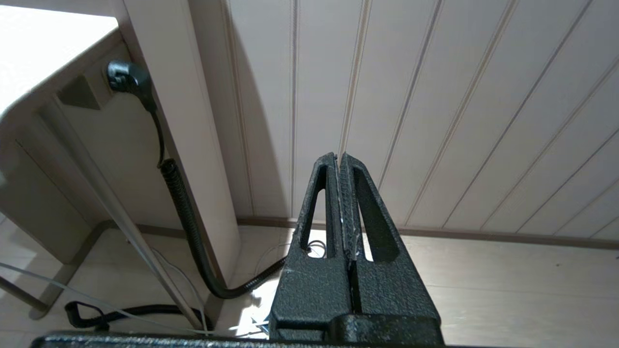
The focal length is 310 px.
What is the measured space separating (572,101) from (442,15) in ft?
1.040

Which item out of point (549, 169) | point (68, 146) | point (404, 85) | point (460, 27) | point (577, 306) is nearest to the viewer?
point (68, 146)

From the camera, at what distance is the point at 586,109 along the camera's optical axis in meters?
0.584

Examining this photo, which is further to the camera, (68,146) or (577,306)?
(577,306)

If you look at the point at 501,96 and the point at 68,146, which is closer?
the point at 68,146

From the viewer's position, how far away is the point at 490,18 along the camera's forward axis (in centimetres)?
49.0

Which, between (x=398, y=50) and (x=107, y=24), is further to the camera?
(x=398, y=50)

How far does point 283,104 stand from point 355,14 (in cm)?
23.9

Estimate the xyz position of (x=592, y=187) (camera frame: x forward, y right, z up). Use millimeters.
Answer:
(734, 683, -27)

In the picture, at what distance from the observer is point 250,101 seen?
68.1cm

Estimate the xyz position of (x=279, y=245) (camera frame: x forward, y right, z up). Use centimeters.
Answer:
(100.8, -10.0, -22.7)

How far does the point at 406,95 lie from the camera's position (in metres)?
0.619

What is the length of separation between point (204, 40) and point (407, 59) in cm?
38.2

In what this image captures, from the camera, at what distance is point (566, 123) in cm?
61.4

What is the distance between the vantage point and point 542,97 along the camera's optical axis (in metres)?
0.578

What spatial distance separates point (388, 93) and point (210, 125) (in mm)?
375

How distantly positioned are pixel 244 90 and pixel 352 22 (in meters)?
0.263

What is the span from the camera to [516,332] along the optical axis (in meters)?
0.823

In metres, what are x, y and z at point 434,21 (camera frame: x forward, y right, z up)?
(0.506, 0.206, 0.256)

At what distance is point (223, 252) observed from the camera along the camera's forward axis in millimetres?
806

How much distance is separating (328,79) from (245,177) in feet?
1.318

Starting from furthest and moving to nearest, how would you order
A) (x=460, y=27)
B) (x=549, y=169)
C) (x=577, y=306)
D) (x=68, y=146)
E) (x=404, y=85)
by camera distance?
(x=577, y=306) > (x=549, y=169) > (x=404, y=85) > (x=460, y=27) > (x=68, y=146)

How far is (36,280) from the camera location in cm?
88.5
